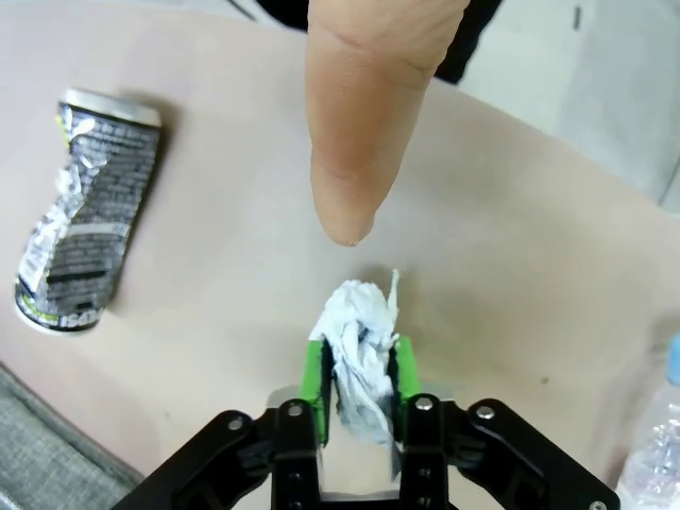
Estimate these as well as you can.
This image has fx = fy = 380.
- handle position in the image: Not in view.
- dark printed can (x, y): (90,207)
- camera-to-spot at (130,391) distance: 193 millimeters.
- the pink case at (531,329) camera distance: Not visible.
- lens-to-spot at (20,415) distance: 195 millimeters.
